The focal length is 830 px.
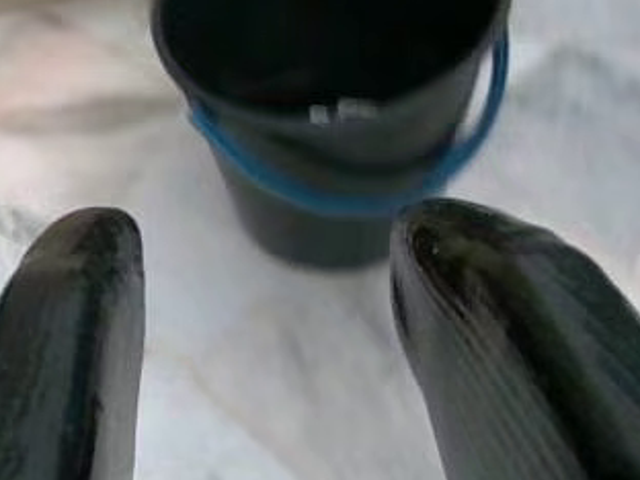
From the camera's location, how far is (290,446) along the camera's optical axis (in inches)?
30.52

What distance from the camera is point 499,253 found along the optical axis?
0.249 ft

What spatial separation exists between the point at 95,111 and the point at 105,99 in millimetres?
22

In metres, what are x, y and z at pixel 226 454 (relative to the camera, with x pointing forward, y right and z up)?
(0.773, -0.090, -0.203)

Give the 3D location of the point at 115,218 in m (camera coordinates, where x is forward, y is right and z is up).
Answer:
(0.089, -0.023, 0.002)

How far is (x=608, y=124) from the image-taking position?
3.125ft

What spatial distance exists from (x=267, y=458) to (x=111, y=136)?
44.0 centimetres

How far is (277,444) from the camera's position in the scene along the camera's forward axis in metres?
0.78

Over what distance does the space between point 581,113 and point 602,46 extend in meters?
0.10

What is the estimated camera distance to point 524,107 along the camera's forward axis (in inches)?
38.22

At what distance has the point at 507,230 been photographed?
8.2 centimetres

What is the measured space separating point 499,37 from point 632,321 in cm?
67.6

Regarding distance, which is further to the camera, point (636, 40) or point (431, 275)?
point (636, 40)

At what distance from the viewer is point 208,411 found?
799mm

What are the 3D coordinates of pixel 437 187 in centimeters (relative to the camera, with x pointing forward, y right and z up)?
(73.9, 9.7, 4.5)

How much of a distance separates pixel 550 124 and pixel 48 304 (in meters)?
0.94

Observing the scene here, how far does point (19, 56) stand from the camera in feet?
3.51

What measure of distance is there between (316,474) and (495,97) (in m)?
0.37

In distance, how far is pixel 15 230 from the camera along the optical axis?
91.9 centimetres
